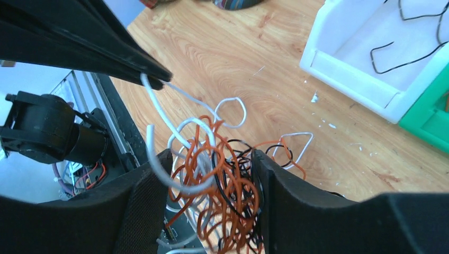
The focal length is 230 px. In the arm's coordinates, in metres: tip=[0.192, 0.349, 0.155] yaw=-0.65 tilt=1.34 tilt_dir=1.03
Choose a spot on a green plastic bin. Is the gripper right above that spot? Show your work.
Green plastic bin: pixel (424, 121)
Spot straight below the gripper: (268, 191)
Error right in the picture ≈ 0.149 m
Error up in the picture ≈ 0.040 m
Picture right, in the arm's axes = (cos(yaw), sin(yaw)) = (cos(-0.65), sin(-0.65)) = (0.796, -0.605)
Picture up, in the arm's axes = (-sin(yaw), cos(yaw)) = (0.605, 0.796)
Move = error right * picture right + error up * picture up = 0.149 * (0.796, -0.605) + 0.040 * (0.605, 0.796) = (0.143, -0.058) m
New position = tip + move = (0.192, 0.349) + (0.143, -0.058) = (0.335, 0.291) m
Length of the move = sqrt(0.143^2 + (-0.058)^2) = 0.154 m
Lined up (within 0.02 m)? 0.154 >= 0.02, so no
